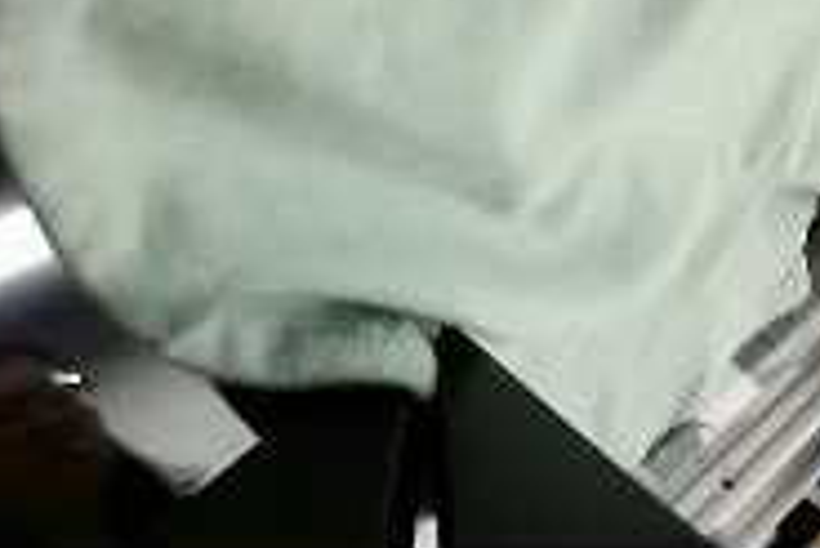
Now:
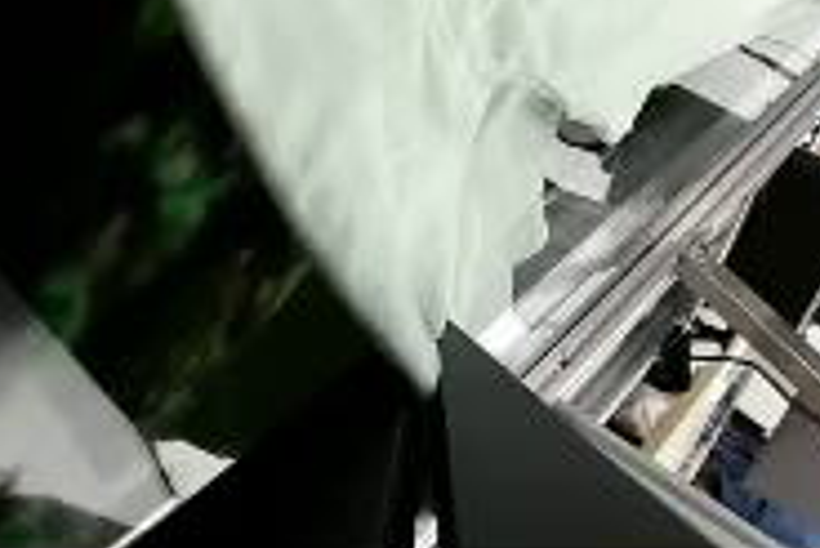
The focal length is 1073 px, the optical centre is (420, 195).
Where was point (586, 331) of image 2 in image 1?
[754, 446]
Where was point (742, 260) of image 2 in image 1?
out of view
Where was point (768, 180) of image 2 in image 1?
out of view
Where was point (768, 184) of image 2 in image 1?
out of view
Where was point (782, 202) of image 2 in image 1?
out of view
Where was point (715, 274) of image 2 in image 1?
out of view
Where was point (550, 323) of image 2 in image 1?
[709, 447]
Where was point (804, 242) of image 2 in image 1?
out of view
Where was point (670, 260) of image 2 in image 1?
out of view
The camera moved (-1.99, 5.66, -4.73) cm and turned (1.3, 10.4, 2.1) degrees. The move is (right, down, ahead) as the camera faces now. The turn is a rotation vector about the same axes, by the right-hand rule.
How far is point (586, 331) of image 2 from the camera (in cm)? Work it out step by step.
In image 1: (754, 446)
Lens distortion: small
With the camera's turn undone = (754, 446) rotated by (-1.3, -10.4, -2.1) degrees = (560, 453)
Parallax in y = 453 - 331 = 122 px
Pixels from centre = 453 - 195 = 258 px
Depth = (focal length * move down - pixels from centre * move ahead) / parallax = (1073 * 5.66 - 258 * (-4.73)) / 122 = (6073.18 - (-1220.34)) / 122 = 7293.52 / 122 = 59.8 cm
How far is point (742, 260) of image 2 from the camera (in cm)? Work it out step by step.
In image 1: out of view, so can't triangulate
Estimated depth: about 81.3 cm
